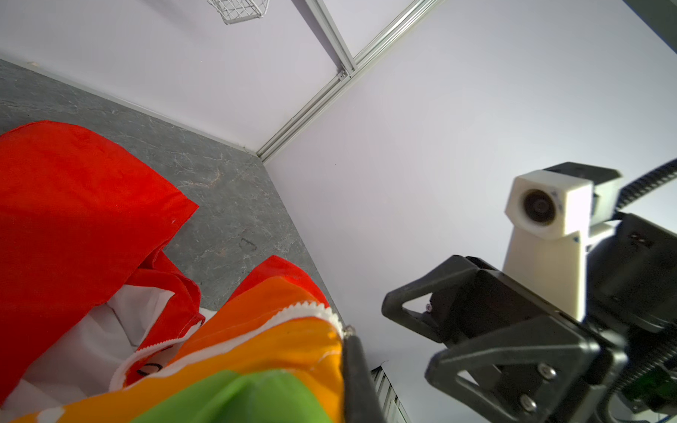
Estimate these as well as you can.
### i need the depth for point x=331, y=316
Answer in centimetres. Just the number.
9.6

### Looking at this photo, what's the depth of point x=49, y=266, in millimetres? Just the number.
238

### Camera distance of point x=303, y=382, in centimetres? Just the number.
6.3

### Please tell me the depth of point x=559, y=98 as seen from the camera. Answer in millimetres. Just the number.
608

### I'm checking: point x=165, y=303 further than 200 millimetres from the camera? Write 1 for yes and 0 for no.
1

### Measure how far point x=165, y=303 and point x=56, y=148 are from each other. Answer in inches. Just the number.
8.1

